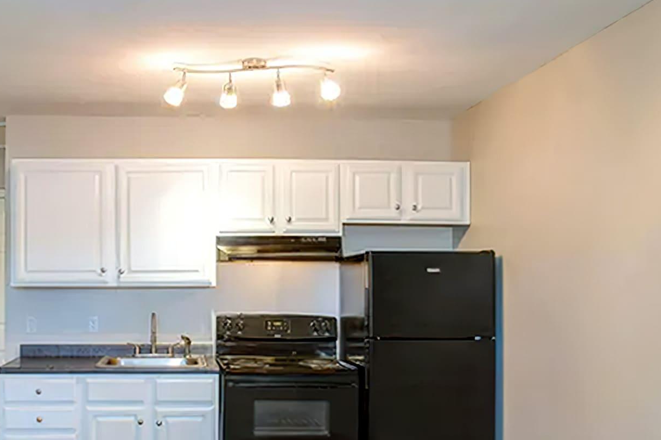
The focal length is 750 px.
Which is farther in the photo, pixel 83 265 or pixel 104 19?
pixel 83 265

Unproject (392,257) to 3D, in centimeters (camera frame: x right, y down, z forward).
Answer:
(31, 20, 406)

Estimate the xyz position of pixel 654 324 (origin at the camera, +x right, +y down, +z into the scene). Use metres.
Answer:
(1.15, 0.38, 2.85)

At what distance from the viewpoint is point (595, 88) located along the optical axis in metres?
3.32

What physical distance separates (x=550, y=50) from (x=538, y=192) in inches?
26.1

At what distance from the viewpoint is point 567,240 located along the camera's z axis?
3.49 meters

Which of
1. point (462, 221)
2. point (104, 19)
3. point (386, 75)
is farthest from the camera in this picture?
point (462, 221)

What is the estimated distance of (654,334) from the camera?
2.84m

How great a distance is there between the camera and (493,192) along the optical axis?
4.32m

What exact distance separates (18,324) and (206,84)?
1914 millimetres

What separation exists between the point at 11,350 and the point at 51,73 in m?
1.79

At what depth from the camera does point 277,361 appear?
434cm

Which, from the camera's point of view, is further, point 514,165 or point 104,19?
point 514,165

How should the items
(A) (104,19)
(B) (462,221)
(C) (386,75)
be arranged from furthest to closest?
(B) (462,221), (C) (386,75), (A) (104,19)

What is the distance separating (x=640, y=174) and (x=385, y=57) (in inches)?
46.5

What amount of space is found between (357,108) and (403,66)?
2.77ft

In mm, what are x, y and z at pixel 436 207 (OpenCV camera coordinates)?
(607, -62, 4570)

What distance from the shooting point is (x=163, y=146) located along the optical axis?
4547 millimetres

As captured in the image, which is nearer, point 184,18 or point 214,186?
point 184,18

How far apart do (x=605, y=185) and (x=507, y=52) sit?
2.44 feet

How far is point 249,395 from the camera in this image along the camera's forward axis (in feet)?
12.9

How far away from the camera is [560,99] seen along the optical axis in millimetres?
3600

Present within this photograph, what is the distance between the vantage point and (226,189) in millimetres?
4363
